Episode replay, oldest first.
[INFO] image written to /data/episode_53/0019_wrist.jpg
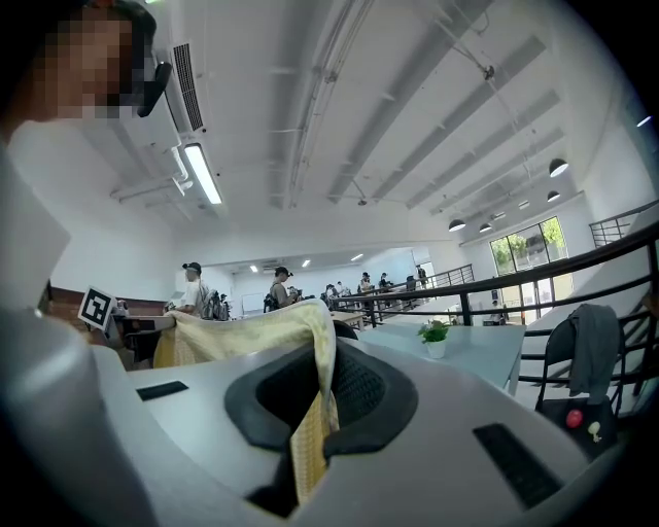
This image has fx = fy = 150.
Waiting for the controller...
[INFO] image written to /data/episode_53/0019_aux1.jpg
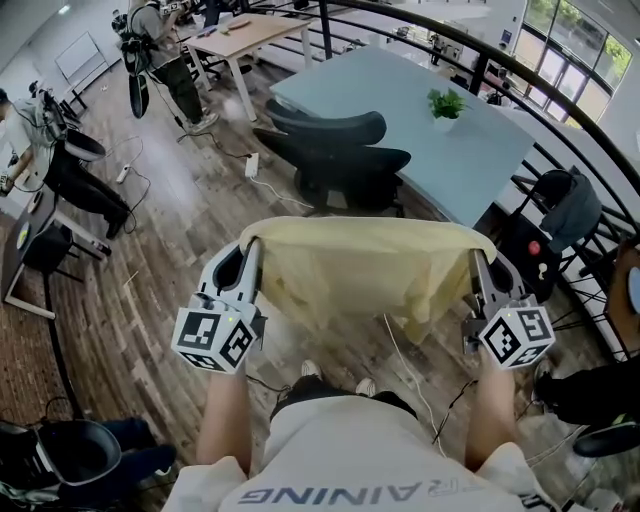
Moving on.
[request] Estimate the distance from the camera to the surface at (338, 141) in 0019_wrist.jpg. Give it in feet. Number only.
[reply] 7.9
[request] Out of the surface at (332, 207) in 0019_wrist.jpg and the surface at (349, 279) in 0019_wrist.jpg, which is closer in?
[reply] surface at (332, 207) in 0019_wrist.jpg
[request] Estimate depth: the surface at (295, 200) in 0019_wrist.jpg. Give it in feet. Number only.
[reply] 11.4
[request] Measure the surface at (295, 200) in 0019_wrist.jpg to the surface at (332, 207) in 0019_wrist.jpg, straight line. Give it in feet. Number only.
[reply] 3.8
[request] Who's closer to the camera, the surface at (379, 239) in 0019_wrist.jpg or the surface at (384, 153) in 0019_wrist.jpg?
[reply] surface at (384, 153) in 0019_wrist.jpg
